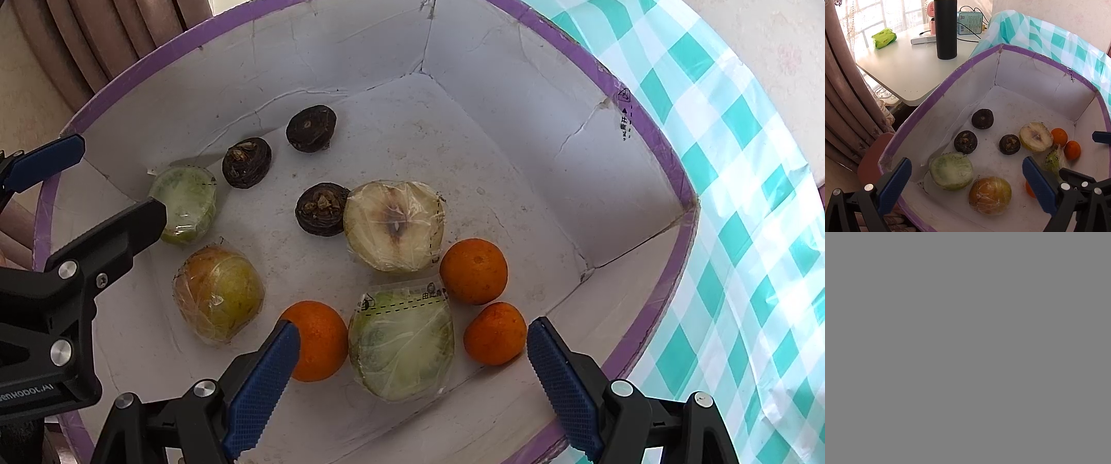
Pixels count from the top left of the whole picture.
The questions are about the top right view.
> Verify: the black flask located at column 946, row 26 has smaller depth from the camera than the spot at pixel column 931, row 108. Yes or no?
no
> Which object lies further away from the lens, the spot at pixel column 890, row 19 or the table located at column 906, row 64? Answer in a sentence.
That would be the spot at pixel column 890, row 19.
> Does the gap between the lens and the green packet located at column 884, row 37 exceed 400 mm? Yes or no?
yes
> Estimate depth: the spot at pixel column 897, row 15. No need to be exact. Tell me briefly.
737 mm, roughly.
> The spot at pixel column 877, row 69 or the spot at pixel column 1006, row 86, farther from camera? Answer in a sentence.
It would be the spot at pixel column 877, row 69.
> Which is more close to camera, the spot at pixel column 878, row 35 or the spot at pixel column 931, row 126? Answer in a sentence.
I'd say the spot at pixel column 931, row 126.
